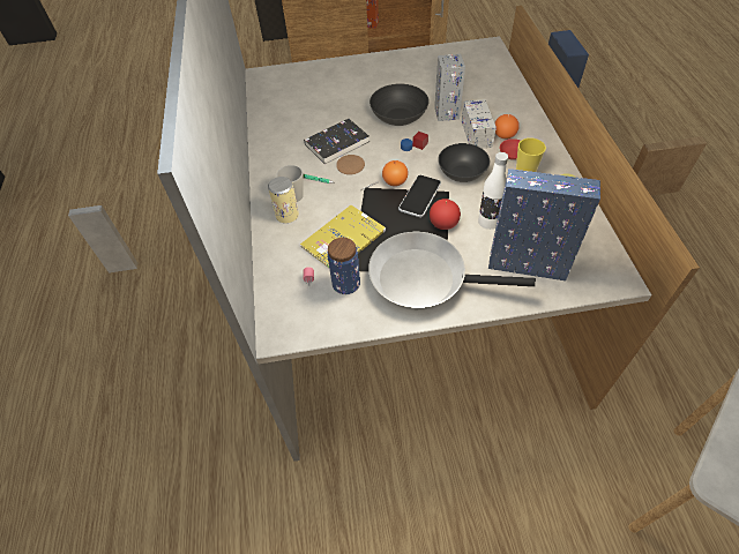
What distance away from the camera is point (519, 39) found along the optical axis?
1.999m

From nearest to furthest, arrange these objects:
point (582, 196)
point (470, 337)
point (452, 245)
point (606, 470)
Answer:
point (582, 196), point (452, 245), point (606, 470), point (470, 337)

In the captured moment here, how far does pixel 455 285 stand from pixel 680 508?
108.5 centimetres

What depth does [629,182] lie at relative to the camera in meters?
1.425

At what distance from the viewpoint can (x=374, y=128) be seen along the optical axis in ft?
5.732

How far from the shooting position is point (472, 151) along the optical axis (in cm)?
160.9

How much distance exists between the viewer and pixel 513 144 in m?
1.654

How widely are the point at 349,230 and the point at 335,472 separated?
2.753 ft

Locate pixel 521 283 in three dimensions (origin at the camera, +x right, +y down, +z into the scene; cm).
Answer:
(36.0, 1.5, 127.5)

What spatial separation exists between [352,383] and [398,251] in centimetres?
73.0

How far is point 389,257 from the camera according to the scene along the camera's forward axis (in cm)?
141.5

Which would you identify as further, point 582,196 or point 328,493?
point 328,493

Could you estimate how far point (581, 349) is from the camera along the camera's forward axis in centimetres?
187.5

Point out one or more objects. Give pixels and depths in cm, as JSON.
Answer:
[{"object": "cup", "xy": [532, 149], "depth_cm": 153.8}, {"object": "phone", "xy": [419, 196], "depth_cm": 154.0}, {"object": "box", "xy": [542, 223], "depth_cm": 121.5}, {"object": "bowl", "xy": [463, 162], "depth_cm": 162.3}]

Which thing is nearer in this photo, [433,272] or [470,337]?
[433,272]

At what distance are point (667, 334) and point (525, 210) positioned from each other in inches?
47.64

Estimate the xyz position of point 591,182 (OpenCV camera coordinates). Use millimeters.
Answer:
(475, -201, 1150)

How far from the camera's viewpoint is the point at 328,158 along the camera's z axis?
1649 mm
